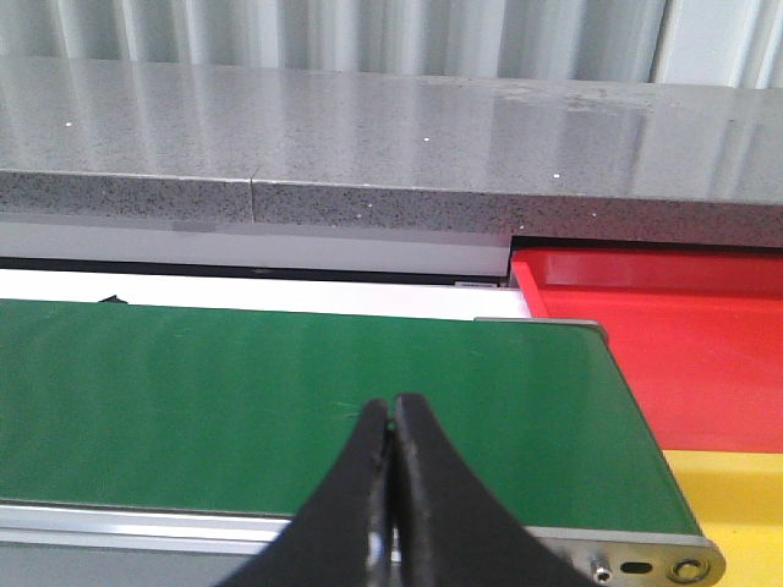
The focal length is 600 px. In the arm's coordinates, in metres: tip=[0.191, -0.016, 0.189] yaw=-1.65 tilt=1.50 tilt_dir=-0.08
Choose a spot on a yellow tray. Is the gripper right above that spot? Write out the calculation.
Yellow tray: pixel (732, 489)
Spot straight below the gripper: below the picture
Error right in the picture ≈ 0.179 m
Error up in the picture ≈ 0.150 m
Picture right, in the arm's axes = (cos(yaw), sin(yaw)) = (cos(-1.65), sin(-1.65)) = (-0.079, -0.997)
Picture up, in the arm's axes = (-sin(yaw), cos(yaw)) = (0.997, -0.079)
Move = error right × picture right + error up × picture up = 0.179 × (-0.079, -0.997) + 0.150 × (0.997, -0.079) = (0.135, -0.190) m
New position = tip + move = (0.191, -0.016) + (0.135, -0.190) = (0.326, -0.206) m
Distance to move = √(0.135² + (-0.190)²) = 0.233 m
Lined up (within 0.02 m)? 0.233 ≥ 0.02, so no
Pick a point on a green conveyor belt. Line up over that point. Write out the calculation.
Green conveyor belt: pixel (137, 406)
Spot straight below the gripper: below the picture
Error right in the picture ≈ -0.117 m
Error up in the picture ≈ 0.140 m
Picture right, in the arm's axes = (cos(yaw), sin(yaw)) = (cos(-1.65), sin(-1.65)) = (-0.079, -0.997)
Picture up, in the arm's axes = (-sin(yaw), cos(yaw)) = (0.997, -0.079)
Move = error right × picture right + error up × picture up = -0.117 × (-0.079, -0.997) + 0.140 × (0.997, -0.079) = (0.149, 0.106) m
New position = tip + move = (0.191, -0.016) + (0.149, 0.106) = (0.340, 0.090) m
Distance to move = √(0.149² + 0.106²) = 0.183 m
Already lined up (within 0.02 m)? 0.183 ≥ 0.02, so no
